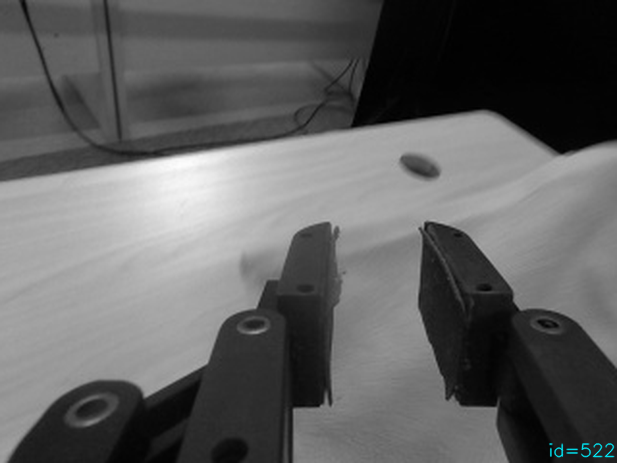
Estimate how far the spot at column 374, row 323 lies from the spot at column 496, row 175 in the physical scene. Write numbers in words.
thirty-one centimetres

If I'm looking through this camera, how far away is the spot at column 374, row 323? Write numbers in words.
twenty-eight centimetres

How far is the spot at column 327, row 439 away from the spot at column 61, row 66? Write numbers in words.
one hundred thirty-four centimetres

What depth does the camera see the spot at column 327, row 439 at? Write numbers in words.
twenty-three centimetres

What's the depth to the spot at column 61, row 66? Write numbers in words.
one hundred twenty-two centimetres

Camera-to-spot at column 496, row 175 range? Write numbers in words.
fifty centimetres

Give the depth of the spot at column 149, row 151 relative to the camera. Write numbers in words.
one hundred forty-six centimetres

